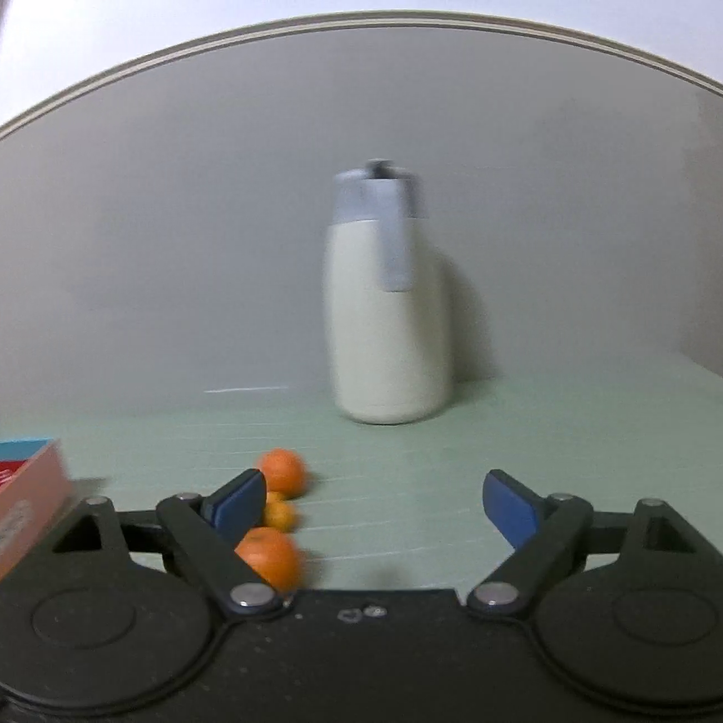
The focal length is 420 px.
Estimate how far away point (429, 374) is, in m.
0.435
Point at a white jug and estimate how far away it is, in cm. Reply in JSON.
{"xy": [393, 380], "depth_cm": 42.5}
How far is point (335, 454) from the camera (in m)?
0.389
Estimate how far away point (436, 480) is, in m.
0.326
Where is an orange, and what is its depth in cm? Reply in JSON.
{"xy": [282, 468], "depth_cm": 30.6}
